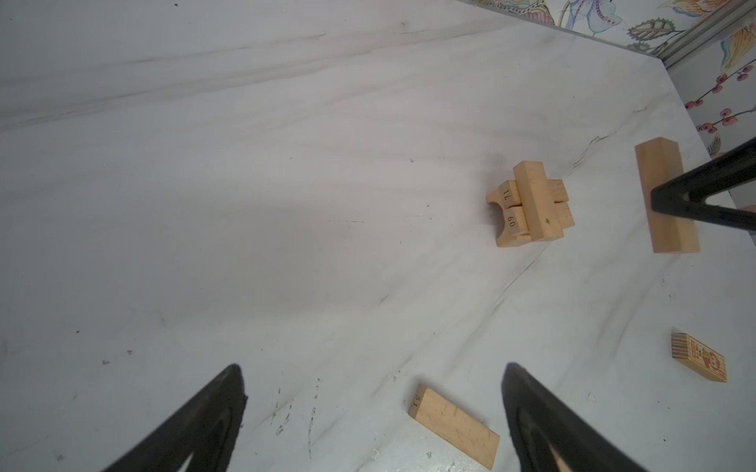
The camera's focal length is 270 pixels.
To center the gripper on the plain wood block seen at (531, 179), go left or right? Horizontally, the plain wood block seen at (531, 179) is offset from the gripper to the right.
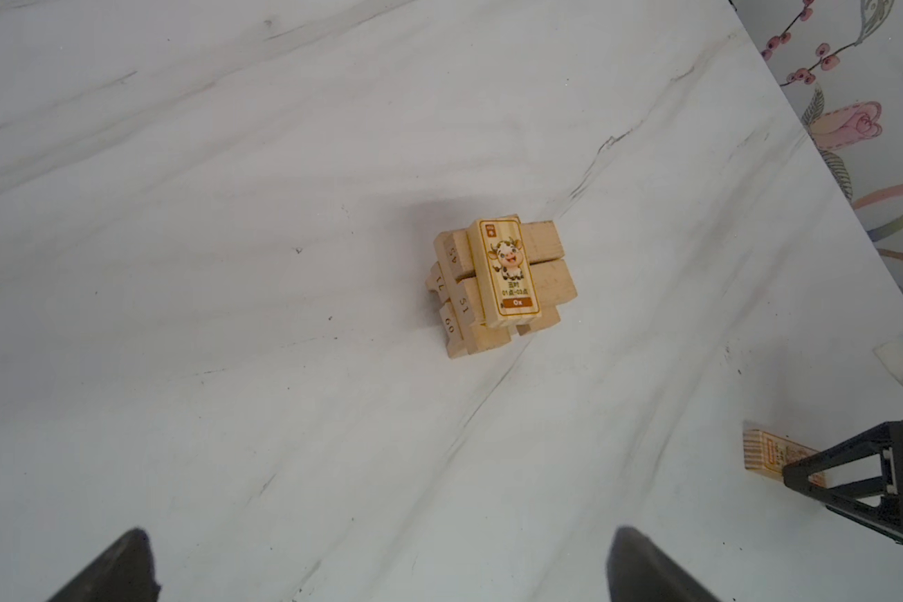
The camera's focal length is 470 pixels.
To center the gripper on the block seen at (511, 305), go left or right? Horizontally, the block seen at (511, 305) is offset from the gripper to the right.
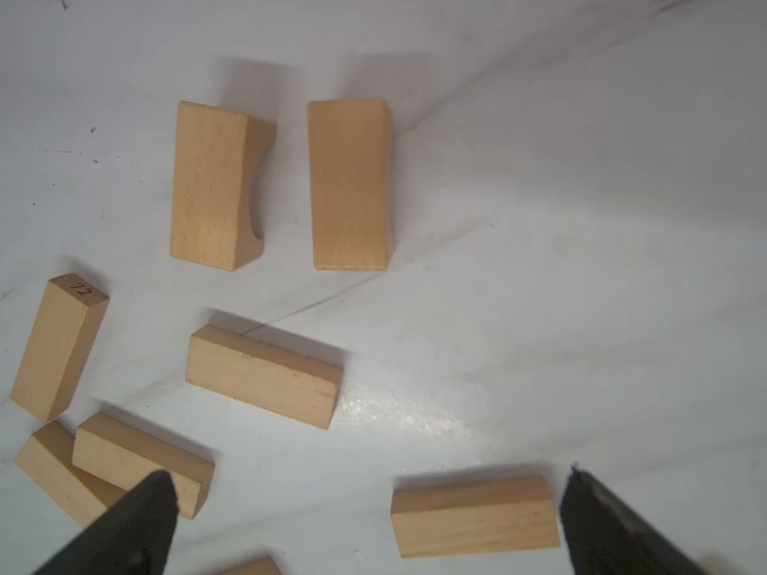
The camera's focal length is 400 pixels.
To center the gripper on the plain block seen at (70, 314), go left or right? Horizontally, the plain block seen at (70, 314) is offset from the gripper to the left.
